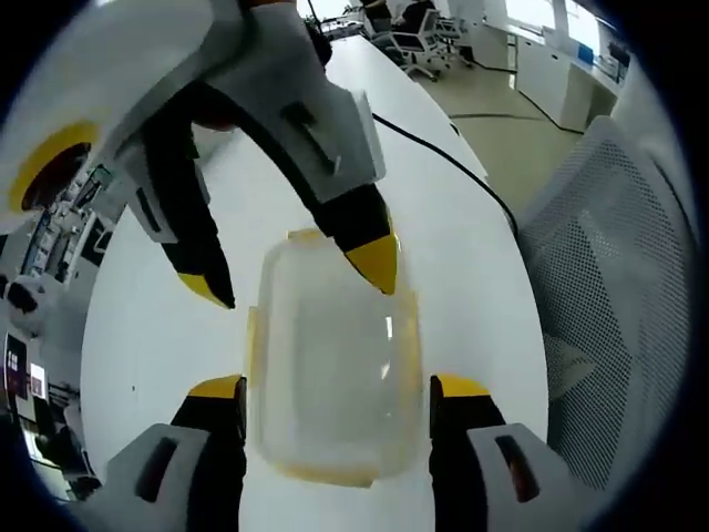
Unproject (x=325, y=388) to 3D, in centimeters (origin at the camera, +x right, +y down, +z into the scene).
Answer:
(-2.2, 10.9, 19.5)

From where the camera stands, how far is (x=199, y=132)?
426mm

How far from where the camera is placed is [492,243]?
0.208 metres

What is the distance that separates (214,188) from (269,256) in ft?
0.880

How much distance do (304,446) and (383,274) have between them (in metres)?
0.193

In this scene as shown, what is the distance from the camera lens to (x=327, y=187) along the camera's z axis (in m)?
0.064

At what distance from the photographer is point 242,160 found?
0.423 metres

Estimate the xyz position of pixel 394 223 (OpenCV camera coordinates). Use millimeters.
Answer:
(49, -50, 250)

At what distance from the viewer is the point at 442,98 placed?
180.3cm

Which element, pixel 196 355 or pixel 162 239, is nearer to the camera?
pixel 162 239

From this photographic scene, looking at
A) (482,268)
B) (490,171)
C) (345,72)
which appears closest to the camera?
(482,268)

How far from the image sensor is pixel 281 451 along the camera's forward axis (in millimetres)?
175

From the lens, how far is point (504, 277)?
0.190m

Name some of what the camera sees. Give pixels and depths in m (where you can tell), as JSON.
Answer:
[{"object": "black cable", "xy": [445, 156]}, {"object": "clear plastic food container", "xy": [335, 371]}, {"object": "white tabletop", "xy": [443, 238], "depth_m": 0.226}, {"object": "mesh chair", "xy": [609, 288]}]

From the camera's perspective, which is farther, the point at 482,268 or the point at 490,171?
the point at 490,171

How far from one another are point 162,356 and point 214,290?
0.978 feet

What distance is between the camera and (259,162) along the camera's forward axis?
1.289ft

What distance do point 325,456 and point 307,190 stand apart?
21.9 cm
